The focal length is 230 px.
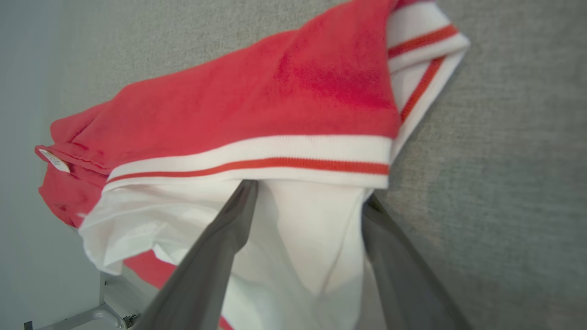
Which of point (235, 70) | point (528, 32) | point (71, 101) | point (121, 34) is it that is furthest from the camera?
point (71, 101)

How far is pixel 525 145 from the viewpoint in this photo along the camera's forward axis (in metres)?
0.067

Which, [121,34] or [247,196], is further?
[121,34]

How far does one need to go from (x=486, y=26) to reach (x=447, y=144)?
0.131 feet

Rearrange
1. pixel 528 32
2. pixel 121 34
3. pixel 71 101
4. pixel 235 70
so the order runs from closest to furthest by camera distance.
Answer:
pixel 528 32 → pixel 235 70 → pixel 121 34 → pixel 71 101

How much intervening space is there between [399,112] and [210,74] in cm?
9.9

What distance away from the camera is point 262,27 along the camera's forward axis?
11.5cm

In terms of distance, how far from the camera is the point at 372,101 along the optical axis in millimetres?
79

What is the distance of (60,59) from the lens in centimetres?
31.6

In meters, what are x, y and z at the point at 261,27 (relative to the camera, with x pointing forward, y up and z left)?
(0.115, 0.070, 0.015)

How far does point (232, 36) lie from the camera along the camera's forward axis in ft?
0.413

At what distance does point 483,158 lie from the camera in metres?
0.072

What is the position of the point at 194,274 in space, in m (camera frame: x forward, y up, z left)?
(0.062, -0.031, 0.027)

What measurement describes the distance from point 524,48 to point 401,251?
7.4 cm

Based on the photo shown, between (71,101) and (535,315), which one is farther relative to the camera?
(71,101)

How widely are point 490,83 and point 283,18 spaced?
8.9cm

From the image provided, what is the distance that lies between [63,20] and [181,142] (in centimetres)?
38.1

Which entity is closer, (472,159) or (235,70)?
(472,159)

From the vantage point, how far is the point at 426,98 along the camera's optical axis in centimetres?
7.8

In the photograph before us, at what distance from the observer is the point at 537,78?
0.065m

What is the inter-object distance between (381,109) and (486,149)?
36 mm

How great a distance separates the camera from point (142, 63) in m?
0.177

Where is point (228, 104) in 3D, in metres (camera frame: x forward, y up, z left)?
(0.119, 0.031, 0.033)
